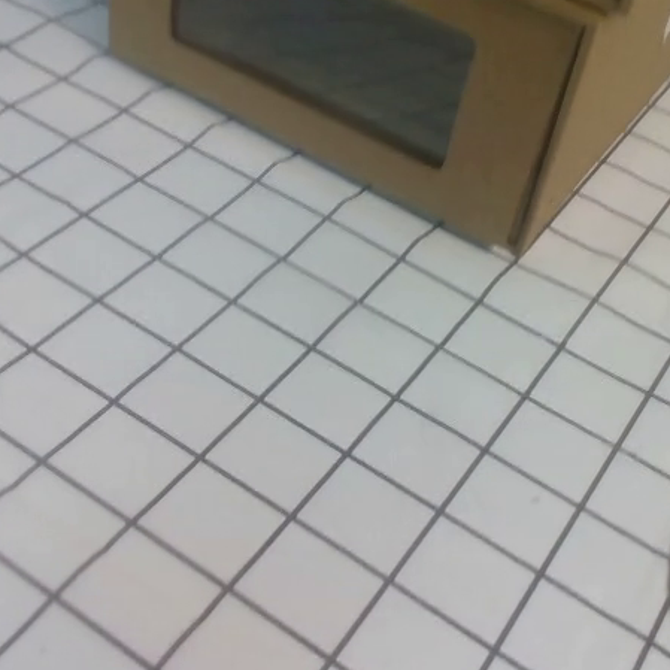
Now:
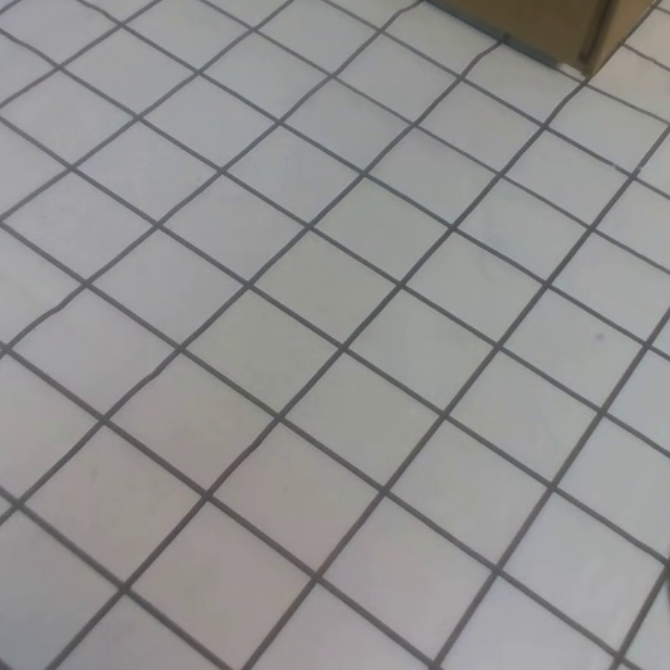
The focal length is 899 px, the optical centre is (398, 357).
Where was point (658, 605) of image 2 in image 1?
out of view
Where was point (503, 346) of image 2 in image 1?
[445, 511]
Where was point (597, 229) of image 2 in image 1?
[530, 396]
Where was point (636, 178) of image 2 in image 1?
[564, 348]
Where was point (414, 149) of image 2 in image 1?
[358, 325]
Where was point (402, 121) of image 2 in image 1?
[347, 299]
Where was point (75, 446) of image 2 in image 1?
[23, 626]
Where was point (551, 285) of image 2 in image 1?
[489, 451]
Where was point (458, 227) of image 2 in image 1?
[401, 397]
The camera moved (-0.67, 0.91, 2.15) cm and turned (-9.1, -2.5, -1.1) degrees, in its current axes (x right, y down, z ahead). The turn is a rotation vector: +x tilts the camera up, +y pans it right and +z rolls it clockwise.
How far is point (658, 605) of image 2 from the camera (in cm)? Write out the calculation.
In image 1: out of view, so can't triangulate
Estimated depth ≈ 30.9 cm
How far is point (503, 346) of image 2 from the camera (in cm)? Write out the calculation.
In image 1: (445, 511)
Lens distortion: small
Corrected for the turn = (445, 511) rotated by (9.1, 2.5, 1.1) degrees = (482, 368)
Shift in y = 368 - 346 = 22 px
Pixels from centre = 368 - 357 = 11 px
Depth = (focal length · move down - pixels from centre · move ahead) / shift = (899 · 0.91 - 11 · 2.15) / 22 = (818.09 - 23.65) / 22 = 794.44 / 22 = 36.1 cm
